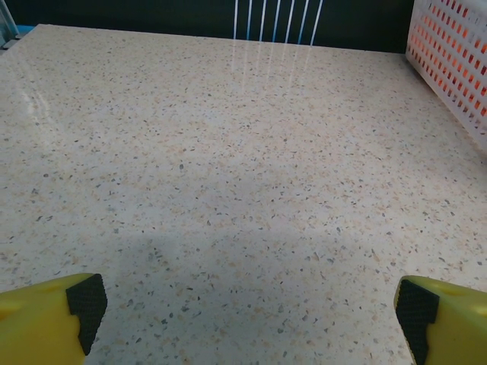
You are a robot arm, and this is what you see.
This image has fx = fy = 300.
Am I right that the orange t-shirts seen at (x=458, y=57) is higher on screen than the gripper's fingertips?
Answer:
yes
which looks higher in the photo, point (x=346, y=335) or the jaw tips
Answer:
the jaw tips
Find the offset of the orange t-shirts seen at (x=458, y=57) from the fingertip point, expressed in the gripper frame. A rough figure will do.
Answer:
right by 21 cm, then up by 5 cm, then forward by 26 cm
